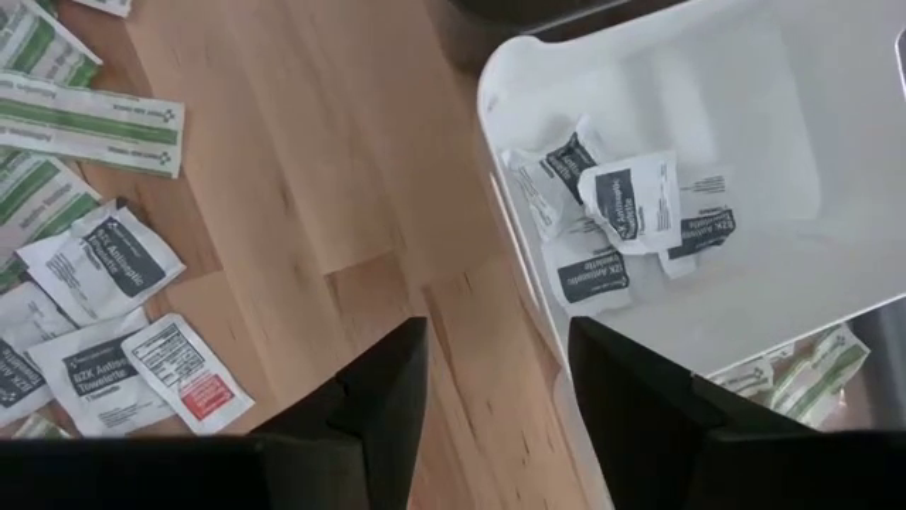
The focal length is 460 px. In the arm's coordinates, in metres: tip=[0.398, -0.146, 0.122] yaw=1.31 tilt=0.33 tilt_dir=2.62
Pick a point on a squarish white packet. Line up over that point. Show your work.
Squarish white packet: pixel (627, 189)
Spot straight below the gripper: (462, 283)
Offset right in the image ≈ 0.080 m
Offset up in the image ≈ 0.047 m
Image right, in the arm's axes = (cos(yaw), sin(yaw)) = (cos(1.31), sin(1.31)) = (0.258, 0.966)
Image up, in the arm's axes = (-sin(yaw), cos(yaw)) = (-0.966, 0.258)
Move = offset right × image right + offset up × image up = 0.080 × (0.258, 0.966) + 0.047 × (-0.966, 0.258) = (-0.025, 0.089) m
Target = tip + move = (0.398, -0.146) + (-0.025, 0.089) = (0.373, -0.057) m
Distance to move = √((-0.025)² + 0.089²) = 0.092 m
Already lined up (within 0.02 m)? 0.092 ≥ 0.02, so no
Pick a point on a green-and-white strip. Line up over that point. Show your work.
Green-and-white strip: pixel (118, 129)
Spot straight below the gripper: (462, 283)
Offset right in the image ≈ -0.158 m
Offset up in the image ≈ 0.073 m
Image right, in the arm's axes = (cos(yaw), sin(yaw)) = (cos(1.31), sin(1.31)) = (0.258, 0.966)
Image up, in the arm's axes = (-sin(yaw), cos(yaw)) = (-0.966, 0.258)
Move = offset right × image right + offset up × image up = -0.158 × (0.258, 0.966) + 0.073 × (-0.966, 0.258) = (-0.111, -0.134) m
Target = tip + move = (0.398, -0.146) + (-0.111, -0.134) = (0.287, -0.280) m
Distance to move = √((-0.111)² + (-0.134)²) = 0.174 m
Already lined up (within 0.02 m)? 0.174 ≥ 0.02, so no
